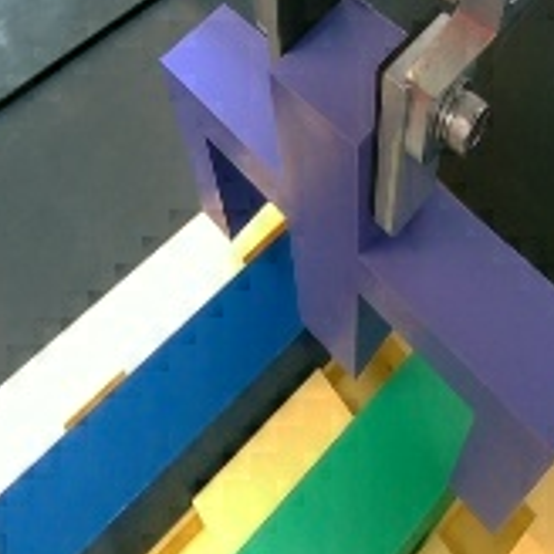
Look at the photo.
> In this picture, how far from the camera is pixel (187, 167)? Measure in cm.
roughly 38.6 cm
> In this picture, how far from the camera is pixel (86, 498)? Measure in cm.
roughly 20.7 cm
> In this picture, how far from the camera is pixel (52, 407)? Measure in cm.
roughly 25.7 cm
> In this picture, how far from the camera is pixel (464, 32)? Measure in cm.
roughly 11.5 cm
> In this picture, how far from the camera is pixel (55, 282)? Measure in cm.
roughly 36.0 cm
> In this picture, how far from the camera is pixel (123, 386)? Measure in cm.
roughly 22.4 cm
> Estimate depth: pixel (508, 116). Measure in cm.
roughly 28.0 cm
